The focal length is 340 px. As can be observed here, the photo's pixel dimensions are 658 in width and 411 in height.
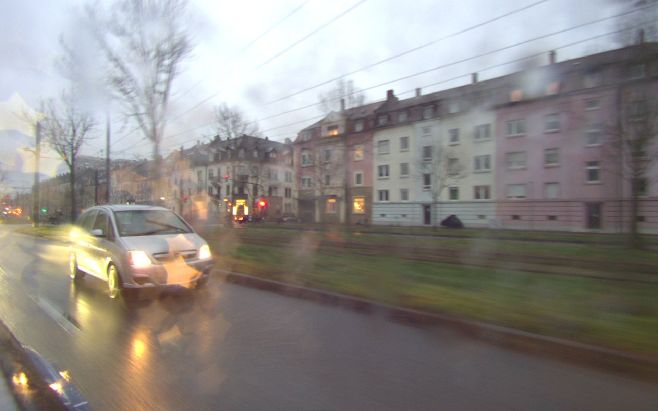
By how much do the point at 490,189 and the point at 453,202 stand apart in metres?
3.95

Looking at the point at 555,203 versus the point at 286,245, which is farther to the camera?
the point at 555,203

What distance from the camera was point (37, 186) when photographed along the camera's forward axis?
1076 inches

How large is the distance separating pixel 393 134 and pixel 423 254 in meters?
34.3

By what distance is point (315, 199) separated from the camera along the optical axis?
168ft

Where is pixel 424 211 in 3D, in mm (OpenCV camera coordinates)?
(11601, 830, 39628)

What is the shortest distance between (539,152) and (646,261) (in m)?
26.7

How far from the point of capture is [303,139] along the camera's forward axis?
5323cm

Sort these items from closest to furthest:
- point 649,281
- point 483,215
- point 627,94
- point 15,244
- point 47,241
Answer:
point 627,94, point 649,281, point 15,244, point 47,241, point 483,215

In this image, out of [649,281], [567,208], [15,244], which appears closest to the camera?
[649,281]

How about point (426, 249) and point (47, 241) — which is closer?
point (426, 249)

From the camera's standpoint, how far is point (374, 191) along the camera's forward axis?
4413 cm

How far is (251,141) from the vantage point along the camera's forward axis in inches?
1155

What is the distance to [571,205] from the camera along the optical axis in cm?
3035

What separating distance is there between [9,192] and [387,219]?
160 ft

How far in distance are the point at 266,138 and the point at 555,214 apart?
27.2m

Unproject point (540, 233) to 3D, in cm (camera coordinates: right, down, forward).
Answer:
(1755, 227, 2771)

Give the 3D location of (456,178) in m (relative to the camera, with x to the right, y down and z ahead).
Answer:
(14.37, -2.70, 37.09)

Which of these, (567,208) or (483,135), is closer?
(567,208)

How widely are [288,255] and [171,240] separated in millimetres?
3820

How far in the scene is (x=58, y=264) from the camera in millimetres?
9471

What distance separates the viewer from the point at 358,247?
12.7m

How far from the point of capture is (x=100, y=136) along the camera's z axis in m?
19.8
